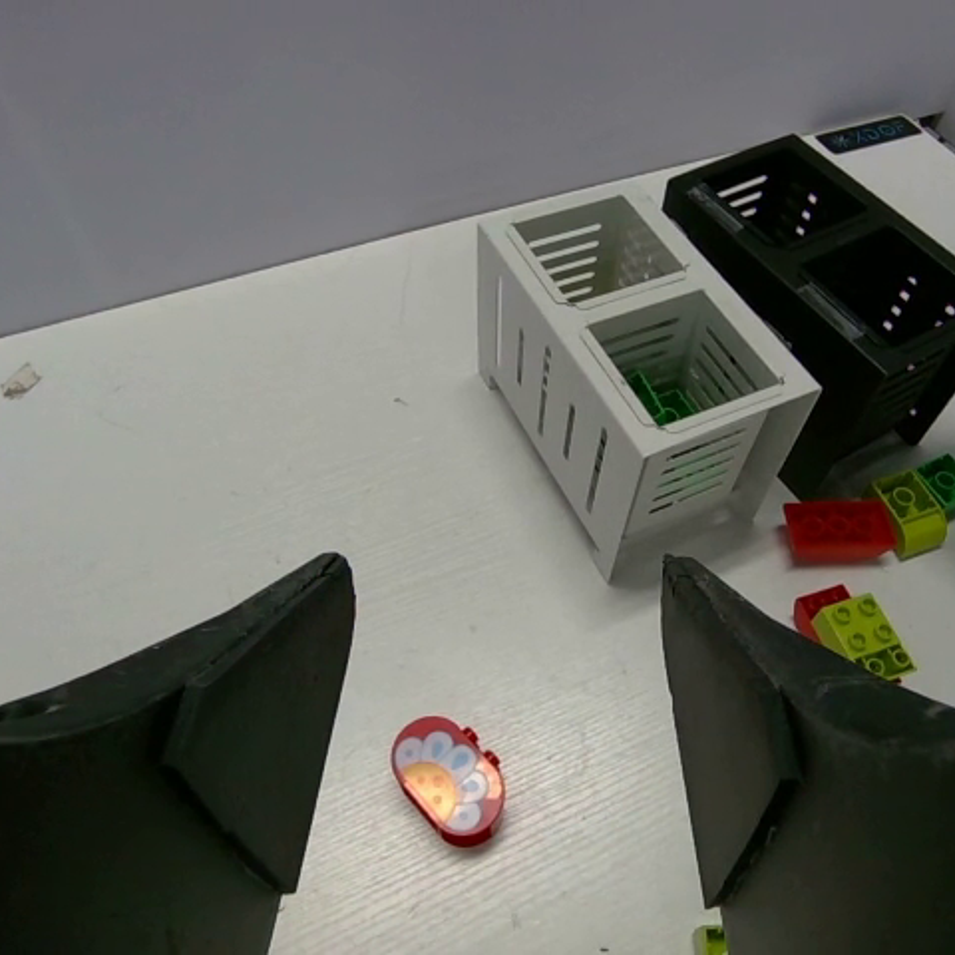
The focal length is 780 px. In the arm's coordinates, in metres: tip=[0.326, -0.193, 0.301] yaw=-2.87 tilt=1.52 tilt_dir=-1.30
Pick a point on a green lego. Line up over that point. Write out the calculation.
Green lego: at (665, 394)
Spot straight below the gripper: (489, 870)
Offset right in the picture ≈ 0.101 m
Offset up in the picture ≈ 0.266 m
Picture right, in the arm's axes = (cos(yaw), sin(yaw)) = (cos(-2.87), sin(-2.87)) = (-0.963, -0.268)
Picture up, in the arm's axes = (-sin(yaw), cos(yaw)) = (0.268, -0.963)
Move = offset right × picture right + offset up × picture up = 0.101 × (-0.963, -0.268) + 0.266 × (0.268, -0.963) = (-0.026, -0.283) m
New position = tip + move = (0.326, -0.193) + (-0.026, -0.283) = (0.300, -0.476) m
Distance to move = √((-0.026)² + (-0.283)²) = 0.284 m
Already lined up (within 0.02 m)? 0.284 ≥ 0.02, so no
